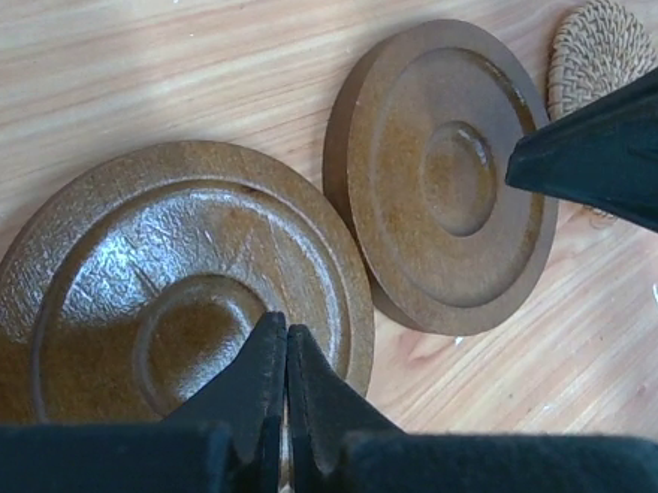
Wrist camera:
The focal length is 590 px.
Q1. quick q: point 488,223 under 10 centimeters from the cam? (Y/N)
A1. N

Q2. How far into the scene is point 622,324, counting from the camera? Reply in plain English.
A2. Point 622,324 is at a depth of 29.7 centimeters.

Q3. Compute the depth of point 293,141 in camera coordinates. Reply in plain English.
A3. The estimated depth of point 293,141 from the camera is 17.7 centimeters.

Q4. Which one is closer up, the dark brown coaster @ 174,289 or point 645,422? Reply in plain English.
A4. From the camera's viewpoint, the closer of the dark brown coaster @ 174,289 and point 645,422 is the dark brown coaster @ 174,289.

Q5. Which is at less depth: point 362,144 or point 464,262? Reply in plain English.
A5. In this photo, of point 362,144 and point 464,262, the one closer to the camera is point 362,144.

